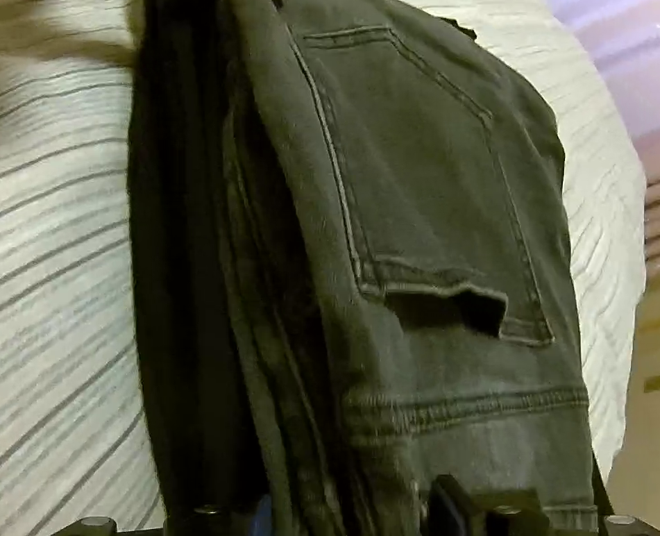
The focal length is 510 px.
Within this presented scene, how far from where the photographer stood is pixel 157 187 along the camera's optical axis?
0.161 m

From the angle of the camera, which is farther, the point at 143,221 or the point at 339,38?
the point at 339,38

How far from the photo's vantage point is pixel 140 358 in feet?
0.460

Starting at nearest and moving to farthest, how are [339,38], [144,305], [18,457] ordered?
1. [18,457]
2. [144,305]
3. [339,38]

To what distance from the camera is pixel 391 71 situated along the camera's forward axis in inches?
9.04

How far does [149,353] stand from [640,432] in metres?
1.699

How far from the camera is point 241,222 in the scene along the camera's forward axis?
0.150m

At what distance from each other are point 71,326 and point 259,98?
86mm

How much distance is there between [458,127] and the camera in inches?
9.64

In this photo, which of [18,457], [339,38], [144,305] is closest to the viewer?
[18,457]

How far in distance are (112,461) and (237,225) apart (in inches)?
2.93

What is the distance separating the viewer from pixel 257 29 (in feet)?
0.538

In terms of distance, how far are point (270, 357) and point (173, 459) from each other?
3.9 centimetres

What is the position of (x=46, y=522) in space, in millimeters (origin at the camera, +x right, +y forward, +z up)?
(-71, 103, -58)

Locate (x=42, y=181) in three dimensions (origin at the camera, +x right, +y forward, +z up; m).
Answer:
(-0.084, 0.137, 0.029)

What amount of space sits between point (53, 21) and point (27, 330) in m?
0.119

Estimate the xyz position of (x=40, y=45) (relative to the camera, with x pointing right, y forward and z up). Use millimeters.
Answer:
(-100, 152, 83)

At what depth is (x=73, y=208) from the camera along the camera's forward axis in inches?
5.56

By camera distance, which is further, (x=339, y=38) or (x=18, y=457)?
(x=339, y=38)

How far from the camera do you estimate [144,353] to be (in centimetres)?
14.1

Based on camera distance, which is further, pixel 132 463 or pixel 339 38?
pixel 339 38

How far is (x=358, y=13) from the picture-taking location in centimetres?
23.3

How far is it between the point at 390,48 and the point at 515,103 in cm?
10.1
